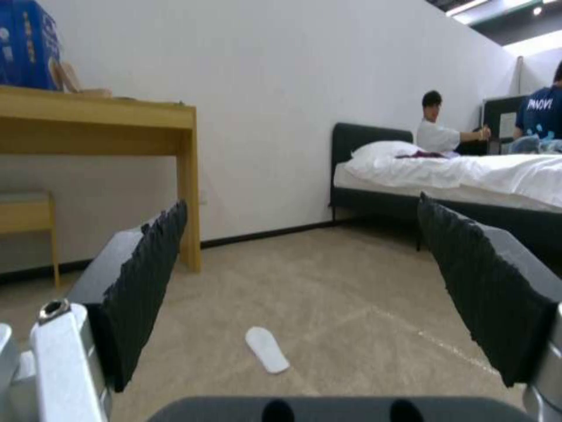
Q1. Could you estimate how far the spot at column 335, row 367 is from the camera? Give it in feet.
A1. 3.3 ft

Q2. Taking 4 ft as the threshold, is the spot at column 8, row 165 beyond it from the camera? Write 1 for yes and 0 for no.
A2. 1

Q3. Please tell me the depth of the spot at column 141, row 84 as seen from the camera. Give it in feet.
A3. 6.5 ft

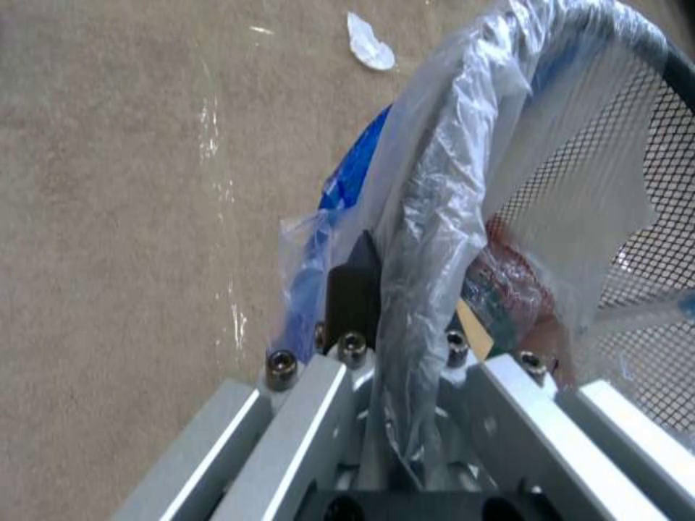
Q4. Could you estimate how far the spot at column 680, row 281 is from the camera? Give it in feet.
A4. 0.6 ft

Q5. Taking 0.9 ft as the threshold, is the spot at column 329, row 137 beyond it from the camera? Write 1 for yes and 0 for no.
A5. 1

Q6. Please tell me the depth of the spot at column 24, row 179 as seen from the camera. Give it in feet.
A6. 1.3 ft

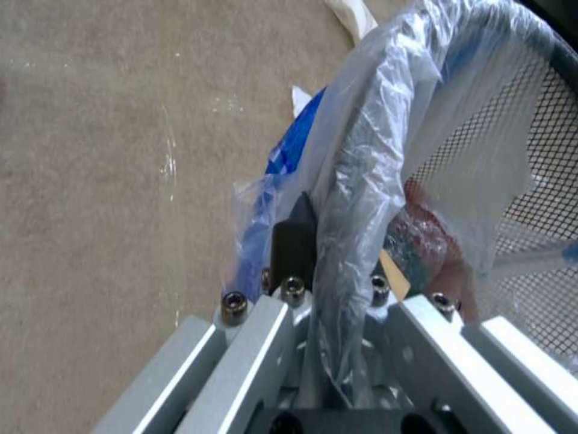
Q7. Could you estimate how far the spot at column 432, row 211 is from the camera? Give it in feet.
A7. 0.7 ft

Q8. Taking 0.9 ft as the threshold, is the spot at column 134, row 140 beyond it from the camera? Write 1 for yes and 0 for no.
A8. 1

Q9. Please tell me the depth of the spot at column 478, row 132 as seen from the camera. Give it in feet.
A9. 0.6 ft

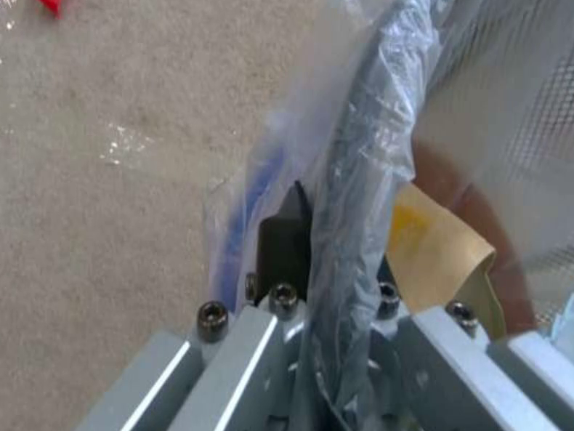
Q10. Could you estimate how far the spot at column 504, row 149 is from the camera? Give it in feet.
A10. 0.6 ft

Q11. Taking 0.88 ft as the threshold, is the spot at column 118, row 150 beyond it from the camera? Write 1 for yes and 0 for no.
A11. 1

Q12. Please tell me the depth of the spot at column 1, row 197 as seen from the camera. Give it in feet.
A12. 1.3 ft

